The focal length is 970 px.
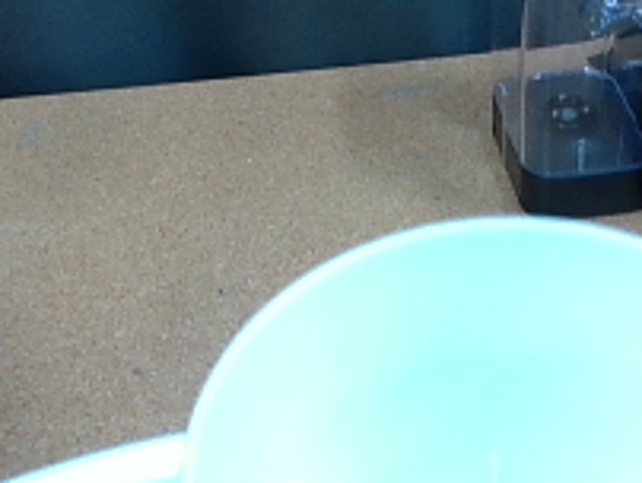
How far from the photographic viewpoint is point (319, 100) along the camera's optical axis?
26.88 inches

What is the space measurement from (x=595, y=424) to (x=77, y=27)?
0.629 m

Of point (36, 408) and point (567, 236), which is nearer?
point (567, 236)

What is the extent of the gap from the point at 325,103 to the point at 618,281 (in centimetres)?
55.8

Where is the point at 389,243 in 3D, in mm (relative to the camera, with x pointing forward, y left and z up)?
(133, -9, 0)

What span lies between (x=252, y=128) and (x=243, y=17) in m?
0.095

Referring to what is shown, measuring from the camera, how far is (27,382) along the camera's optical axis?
1.613ft

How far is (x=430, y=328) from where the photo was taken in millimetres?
142

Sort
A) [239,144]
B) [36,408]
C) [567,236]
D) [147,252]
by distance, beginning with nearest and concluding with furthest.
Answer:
[567,236]
[36,408]
[147,252]
[239,144]

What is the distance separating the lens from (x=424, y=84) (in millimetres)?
687

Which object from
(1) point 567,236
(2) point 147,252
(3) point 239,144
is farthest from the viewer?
(3) point 239,144

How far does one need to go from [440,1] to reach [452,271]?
23.29 inches

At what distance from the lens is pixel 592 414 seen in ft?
0.475

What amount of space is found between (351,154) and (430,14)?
0.148 meters

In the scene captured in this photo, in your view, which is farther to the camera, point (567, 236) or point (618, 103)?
point (618, 103)

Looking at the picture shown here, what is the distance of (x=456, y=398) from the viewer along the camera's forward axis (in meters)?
0.150

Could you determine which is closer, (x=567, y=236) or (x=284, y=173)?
(x=567, y=236)

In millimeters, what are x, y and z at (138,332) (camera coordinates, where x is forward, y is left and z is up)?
(512, 94, -47)

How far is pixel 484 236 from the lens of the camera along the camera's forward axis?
134 millimetres

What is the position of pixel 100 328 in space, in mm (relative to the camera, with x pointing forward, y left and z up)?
(516, 115, -45)

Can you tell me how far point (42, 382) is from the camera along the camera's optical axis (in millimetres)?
490

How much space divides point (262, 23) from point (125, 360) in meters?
0.308

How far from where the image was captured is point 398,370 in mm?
144
